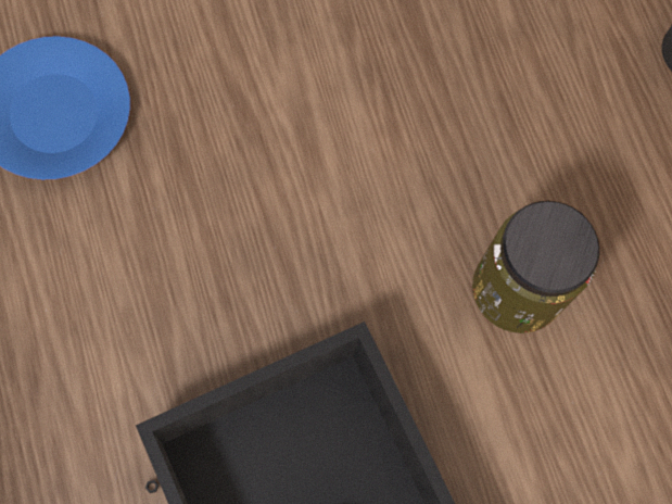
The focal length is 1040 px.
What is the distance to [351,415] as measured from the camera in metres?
0.895

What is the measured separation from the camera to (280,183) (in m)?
0.962

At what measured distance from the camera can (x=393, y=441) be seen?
89.0 centimetres

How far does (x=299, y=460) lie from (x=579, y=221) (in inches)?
11.99

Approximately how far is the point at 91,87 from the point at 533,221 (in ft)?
1.421

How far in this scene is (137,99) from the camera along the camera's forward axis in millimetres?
981

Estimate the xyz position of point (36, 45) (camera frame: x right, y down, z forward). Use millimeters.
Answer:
(-281, -194, 975)

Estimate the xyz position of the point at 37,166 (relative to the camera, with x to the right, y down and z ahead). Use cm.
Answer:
(-27.0, -7.7, 94.1)

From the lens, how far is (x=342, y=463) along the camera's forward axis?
0.882 meters

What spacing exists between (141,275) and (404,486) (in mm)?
295

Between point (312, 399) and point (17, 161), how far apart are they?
34.2cm

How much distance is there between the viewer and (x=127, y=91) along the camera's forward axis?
3.159ft

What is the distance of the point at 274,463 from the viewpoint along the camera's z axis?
2.885ft

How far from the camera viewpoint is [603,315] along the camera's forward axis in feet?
3.077

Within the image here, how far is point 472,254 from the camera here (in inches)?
37.38

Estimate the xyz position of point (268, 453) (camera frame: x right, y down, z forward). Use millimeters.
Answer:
(-57, 171, 882)
